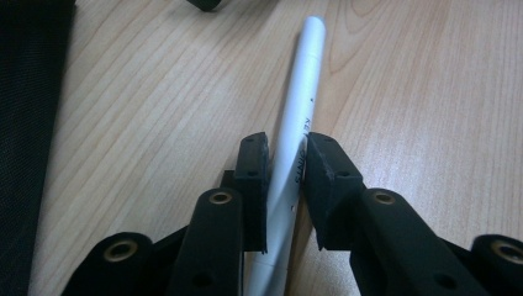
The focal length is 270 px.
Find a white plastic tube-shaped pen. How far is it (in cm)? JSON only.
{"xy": [268, 279], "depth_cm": 8.0}
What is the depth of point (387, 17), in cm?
15.0
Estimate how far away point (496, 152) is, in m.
0.117
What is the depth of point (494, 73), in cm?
13.5
